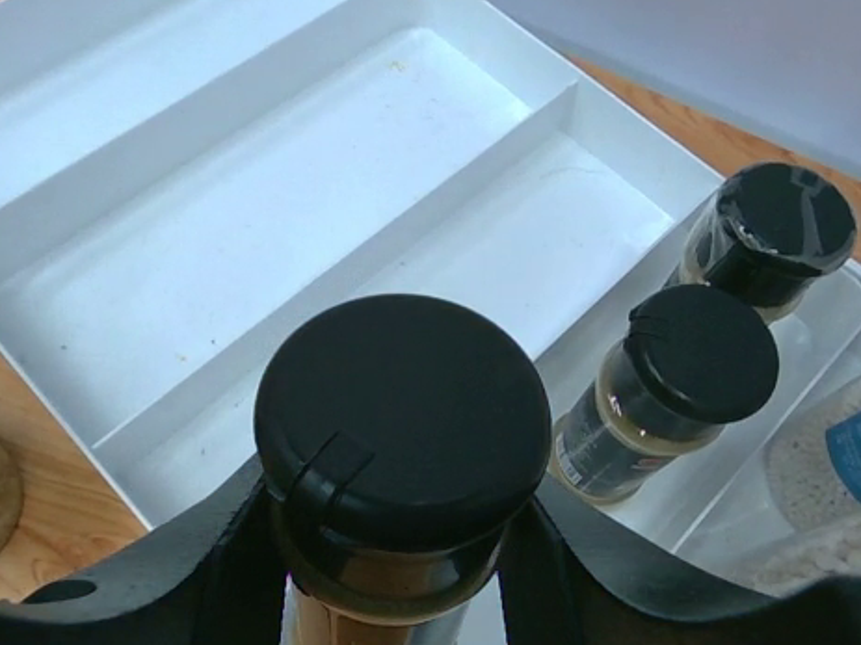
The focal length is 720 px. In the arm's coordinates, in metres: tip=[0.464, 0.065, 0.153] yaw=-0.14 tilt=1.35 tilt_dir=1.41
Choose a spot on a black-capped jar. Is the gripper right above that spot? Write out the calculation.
Black-capped jar: at (694, 365)
Going straight down, the gripper lands at: (394, 468)
Error right in the image ≈ 0.081 m
Error up in the image ≈ 0.038 m
Image right, in the arm's axes = (cos(yaw), sin(yaw)) = (cos(-0.14), sin(-0.14)) = (0.990, -0.140)
Image up, in the arm's axes = (-sin(yaw), cos(yaw)) = (0.140, 0.990)
Move = error right · image right + error up · image up = 0.081 · (0.990, -0.140) + 0.038 · (0.140, 0.990) = (0.086, 0.026) m
Target = tip + move = (0.464, 0.065) + (0.086, 0.026) = (0.550, 0.091) m
Length of the move = √(0.086² + 0.026²) = 0.090 m
Lined up (within 0.02 m)? 0.090 ≥ 0.02, so no
